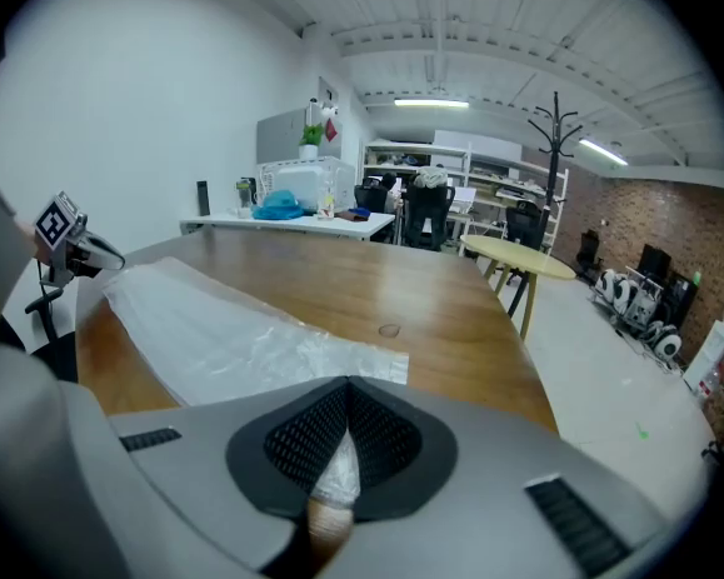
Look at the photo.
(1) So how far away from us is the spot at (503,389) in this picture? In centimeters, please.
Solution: I'd say 13.3 centimetres.
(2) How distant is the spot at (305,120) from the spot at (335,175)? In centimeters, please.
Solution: Estimated: 74.6 centimetres.
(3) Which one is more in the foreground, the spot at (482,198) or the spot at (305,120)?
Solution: Going with the spot at (305,120).
